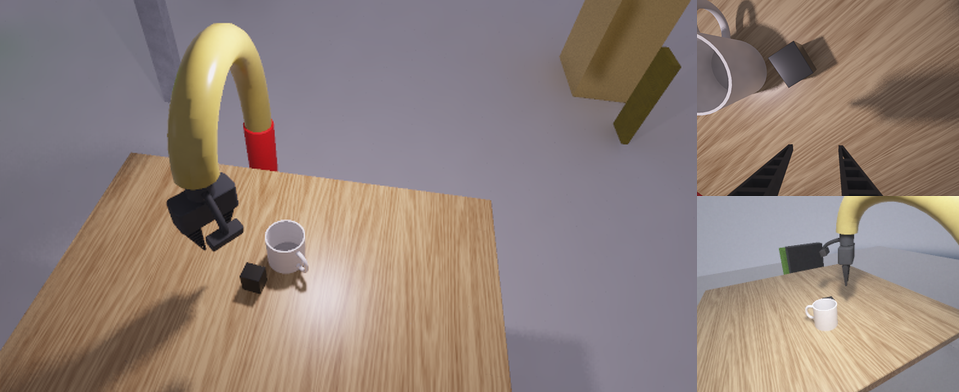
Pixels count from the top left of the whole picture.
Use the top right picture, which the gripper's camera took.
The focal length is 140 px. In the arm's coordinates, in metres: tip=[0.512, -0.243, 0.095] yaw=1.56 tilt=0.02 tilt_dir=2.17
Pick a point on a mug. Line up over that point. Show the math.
Mug: pixel (735, 62)
Going straight down, the gripper lands at: (821, 107)
Gap right in the picture ≈ -0.089 m
Gap up in the picture ≈ 0.077 m
Picture right, in the arm's axes = (cos(yaw), sin(yaw)) = (cos(1.56), sin(1.56)) = (0.011, 1.000)
Picture up, in the arm's axes = (-sin(yaw), cos(yaw)) = (-1.000, 0.011)
Move = gap right * picture right + gap up * picture up = -0.089 * (0.011, 1.000) + 0.077 * (-1.000, 0.011) = (-0.078, -0.088) m
Goal = tip + move = (0.512, -0.243) + (-0.078, -0.088) = (0.434, -0.331) m
Distance to move = sqrt((-0.078)^2 + (-0.088)^2) = 0.118 m
Lined up before moving (within 0.02 m)? 0.118 >= 0.02, so no
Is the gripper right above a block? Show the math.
Block: pixel (792, 63)
Going straight down, the gripper lands at: (821, 107)
Gap right in the picture ≈ -0.032 m
Gap up in the picture ≈ 0.077 m
Picture right, in the arm's axes = (cos(yaw), sin(yaw)) = (cos(1.56), sin(1.56)) = (0.011, 1.000)
Picture up, in the arm's axes = (-sin(yaw), cos(yaw)) = (-1.000, 0.011)
Move = gap right * picture right + gap up * picture up = -0.032 * (0.011, 1.000) + 0.077 * (-1.000, 0.011) = (-0.077, -0.031) m
Goal = tip + move = (0.512, -0.243) + (-0.077, -0.031) = (0.435, -0.274) m
Distance to move = sqrt((-0.077)^2 + (-0.031)^2) = 0.083 m
Lined up (within 0.02 m)? 0.083 >= 0.02, so no
